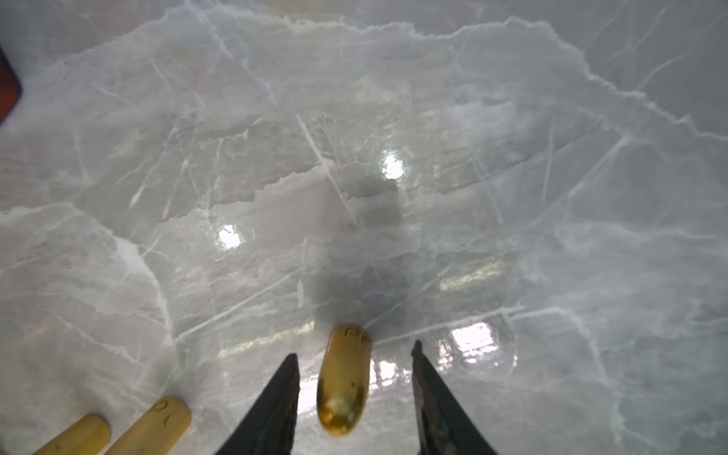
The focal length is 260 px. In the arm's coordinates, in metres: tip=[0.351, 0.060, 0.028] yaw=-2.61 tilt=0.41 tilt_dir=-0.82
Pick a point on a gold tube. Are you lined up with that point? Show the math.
Gold tube: at (155, 432)
Where the gripper would land: (357, 367)
Error right in the picture ≈ -0.086 m
Error up in the picture ≈ -0.034 m
Picture right, in the arm's axes = (cos(yaw), sin(yaw)) = (cos(-2.61), sin(-2.61)) = (-0.862, -0.507)
Picture up, in the arm's axes = (-sin(yaw), cos(yaw)) = (0.507, -0.862)
Move = error right × picture right + error up × picture up = -0.086 × (-0.862, -0.507) + (-0.034) × (0.507, -0.862) = (0.057, 0.073) m
New position = tip + move = (0.351, 0.060) + (0.057, 0.073) = (0.408, 0.133) m
Length of the move = √(0.057² + 0.073²) = 0.093 m
Lined up (within 0.02 m)? 0.093 ≥ 0.02, so no
